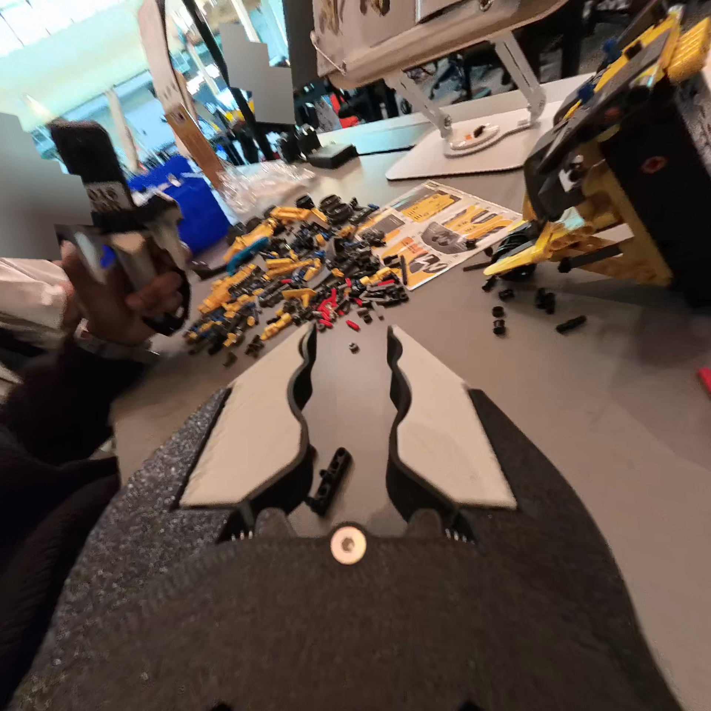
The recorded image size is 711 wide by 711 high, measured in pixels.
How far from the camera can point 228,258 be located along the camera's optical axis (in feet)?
1.64

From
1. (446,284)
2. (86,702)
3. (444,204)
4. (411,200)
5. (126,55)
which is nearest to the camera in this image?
(86,702)

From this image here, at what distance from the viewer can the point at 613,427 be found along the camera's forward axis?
144mm

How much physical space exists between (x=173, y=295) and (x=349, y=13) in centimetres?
37.7

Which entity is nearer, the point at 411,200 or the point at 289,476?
the point at 289,476

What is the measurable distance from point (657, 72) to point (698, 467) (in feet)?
0.50

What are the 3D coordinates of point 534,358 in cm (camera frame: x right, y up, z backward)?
(11.0, -0.2, -18.3)

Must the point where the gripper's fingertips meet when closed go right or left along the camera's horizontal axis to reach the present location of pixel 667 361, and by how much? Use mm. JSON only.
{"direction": "right", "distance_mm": 160}

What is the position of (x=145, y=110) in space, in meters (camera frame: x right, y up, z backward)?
(-3.145, 3.673, -4.473)

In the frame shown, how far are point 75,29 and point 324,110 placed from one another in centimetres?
379.7

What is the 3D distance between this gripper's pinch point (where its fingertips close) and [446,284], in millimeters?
139

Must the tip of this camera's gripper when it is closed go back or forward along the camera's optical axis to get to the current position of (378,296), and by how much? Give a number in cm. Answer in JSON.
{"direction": "forward", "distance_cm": 12.7}

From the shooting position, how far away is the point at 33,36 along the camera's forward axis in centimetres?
376.4

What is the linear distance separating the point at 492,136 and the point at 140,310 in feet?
1.56

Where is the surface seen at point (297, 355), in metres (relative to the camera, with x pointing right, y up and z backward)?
(-0.021, 0.000, -0.110)

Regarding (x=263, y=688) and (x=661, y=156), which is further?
(x=661, y=156)

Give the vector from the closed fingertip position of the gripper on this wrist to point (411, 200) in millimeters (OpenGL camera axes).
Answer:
(72, 187, -235)

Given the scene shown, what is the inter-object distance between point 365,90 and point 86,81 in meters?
4.61

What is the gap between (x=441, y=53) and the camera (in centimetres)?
29.3

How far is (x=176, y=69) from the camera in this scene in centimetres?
104.1

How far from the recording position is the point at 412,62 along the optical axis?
0.32m

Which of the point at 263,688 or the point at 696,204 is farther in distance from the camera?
the point at 696,204

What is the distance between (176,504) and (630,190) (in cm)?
21.1

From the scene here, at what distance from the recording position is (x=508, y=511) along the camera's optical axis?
0.06 meters

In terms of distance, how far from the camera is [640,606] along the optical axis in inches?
4.20

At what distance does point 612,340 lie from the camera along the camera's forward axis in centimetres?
17.1

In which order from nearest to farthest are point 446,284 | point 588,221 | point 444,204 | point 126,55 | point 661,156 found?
point 661,156 < point 588,221 < point 446,284 < point 444,204 < point 126,55
